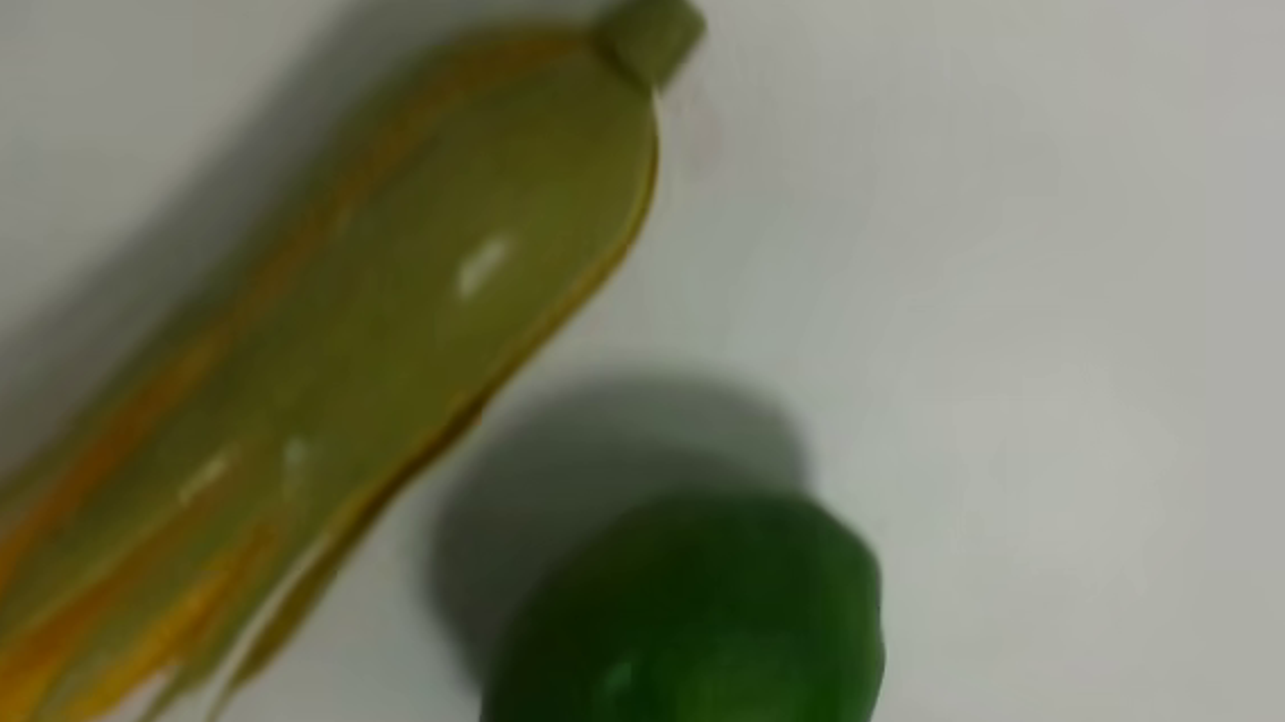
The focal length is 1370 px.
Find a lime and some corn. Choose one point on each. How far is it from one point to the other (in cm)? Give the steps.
Lime: at (684, 691), depth ≈ 22.4 cm
Corn: at (313, 424), depth ≈ 22.1 cm
Difference in the image plane ≈ 7.3 cm
Depth difference = 22.4 - 22.1 = 0.3 cm
Distance = sqrt(difference in the image plane^2 + depth difference^2) = sqrt(7.3^2 + 0.3^2) = 7.3 cm
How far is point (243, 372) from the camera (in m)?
0.221
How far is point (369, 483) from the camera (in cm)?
23.0
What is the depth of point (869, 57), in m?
0.245
